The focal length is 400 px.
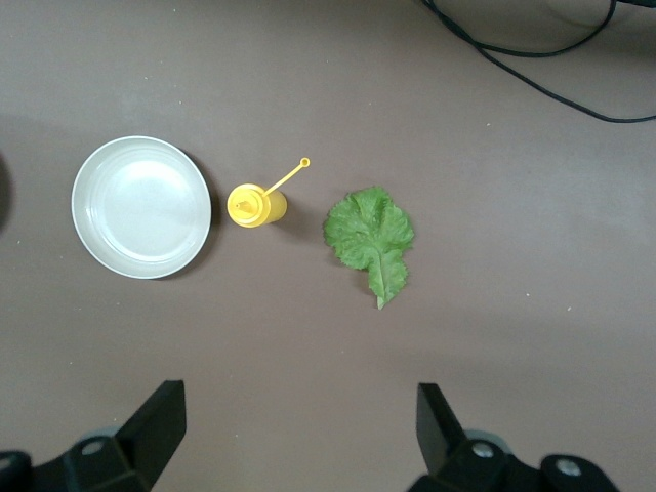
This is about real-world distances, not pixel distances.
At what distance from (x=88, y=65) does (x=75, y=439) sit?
56.7 cm

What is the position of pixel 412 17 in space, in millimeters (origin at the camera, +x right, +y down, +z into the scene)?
(111, -312, 535)

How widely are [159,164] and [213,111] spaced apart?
10.8cm

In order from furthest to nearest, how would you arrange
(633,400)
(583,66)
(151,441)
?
(633,400)
(583,66)
(151,441)

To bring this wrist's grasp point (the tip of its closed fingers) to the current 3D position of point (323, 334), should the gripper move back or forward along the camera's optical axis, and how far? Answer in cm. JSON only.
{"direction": "forward", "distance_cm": 42.3}

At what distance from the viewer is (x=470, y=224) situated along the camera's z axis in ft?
1.848

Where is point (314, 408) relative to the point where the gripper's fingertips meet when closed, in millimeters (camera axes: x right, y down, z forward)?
(-14, 184, 436)

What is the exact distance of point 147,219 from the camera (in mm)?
571

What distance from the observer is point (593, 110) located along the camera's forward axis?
1.774ft

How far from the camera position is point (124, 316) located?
0.594m

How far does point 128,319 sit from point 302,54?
46.2 cm

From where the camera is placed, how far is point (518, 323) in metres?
0.575

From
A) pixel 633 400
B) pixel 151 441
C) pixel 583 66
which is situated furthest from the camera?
pixel 633 400

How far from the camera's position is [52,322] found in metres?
0.599

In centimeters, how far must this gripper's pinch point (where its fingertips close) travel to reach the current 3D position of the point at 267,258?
42.4

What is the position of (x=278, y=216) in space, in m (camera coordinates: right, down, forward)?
(-0.070, -0.041, 0.530)

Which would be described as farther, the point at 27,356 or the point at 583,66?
the point at 27,356

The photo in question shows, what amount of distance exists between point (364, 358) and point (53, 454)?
51.6 cm

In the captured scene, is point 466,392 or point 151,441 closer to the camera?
point 151,441

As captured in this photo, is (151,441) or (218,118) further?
(218,118)

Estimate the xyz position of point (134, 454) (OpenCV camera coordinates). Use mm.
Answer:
(-56, 60, 113)

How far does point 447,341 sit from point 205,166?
433mm

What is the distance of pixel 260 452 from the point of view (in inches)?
24.05

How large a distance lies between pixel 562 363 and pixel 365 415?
30.1 centimetres

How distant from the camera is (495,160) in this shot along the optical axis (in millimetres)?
552

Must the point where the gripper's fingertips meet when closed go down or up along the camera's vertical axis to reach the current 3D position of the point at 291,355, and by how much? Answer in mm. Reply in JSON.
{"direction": "down", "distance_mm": 101}

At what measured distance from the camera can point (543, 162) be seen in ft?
1.805
